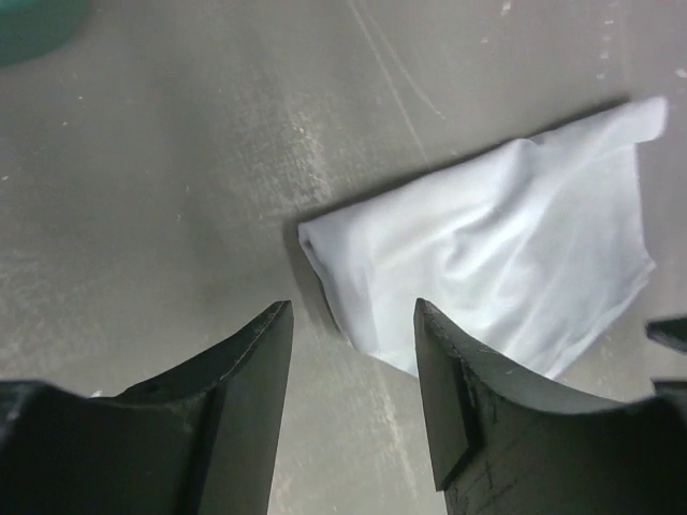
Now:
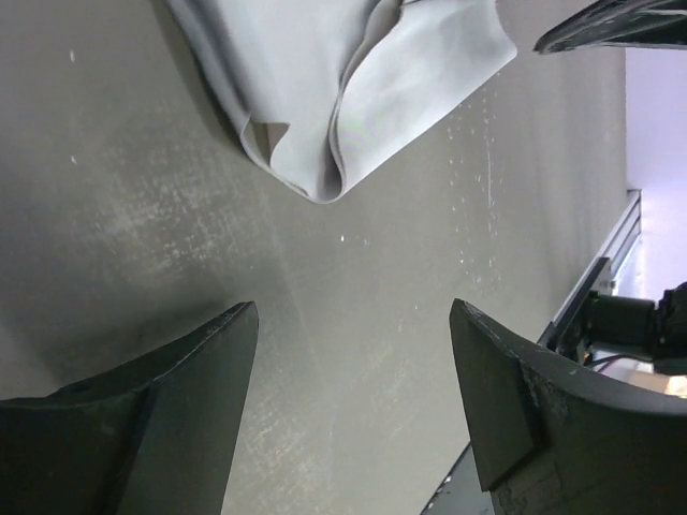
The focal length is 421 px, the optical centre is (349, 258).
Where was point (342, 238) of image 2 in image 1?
hidden
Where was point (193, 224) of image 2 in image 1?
[330, 410]
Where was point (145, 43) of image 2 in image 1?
[307, 303]
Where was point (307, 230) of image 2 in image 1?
[415, 395]
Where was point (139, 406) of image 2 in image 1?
on the gripper
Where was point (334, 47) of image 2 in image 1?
[454, 251]
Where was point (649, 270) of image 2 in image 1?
out of view
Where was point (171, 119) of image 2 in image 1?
[320, 347]
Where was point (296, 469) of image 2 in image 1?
out of view
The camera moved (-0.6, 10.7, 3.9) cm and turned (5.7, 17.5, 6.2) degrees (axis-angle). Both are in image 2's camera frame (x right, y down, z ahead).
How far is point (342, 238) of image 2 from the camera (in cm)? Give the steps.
Match in image 1: hidden, so can't triangulate
Depth by eye: about 19.4 cm
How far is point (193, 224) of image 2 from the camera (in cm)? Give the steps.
Match in image 1: (330, 410)
Lens distortion: small
With the camera's turn undone = (330, 410) rotated by (-5.7, -17.5, -6.2) degrees = (213, 479)
Parallax in y = 479 - 224 = 255 px
Pixels from centre = 479 - 258 = 221 px
Depth = (focal length * move down - pixels from centre * move ahead) / parallax = (421 * 10.7 - 221 * 3.9) / 255 = (4504.7 - 861.9) / 255 = 3642.8 / 255 = 14.3 cm
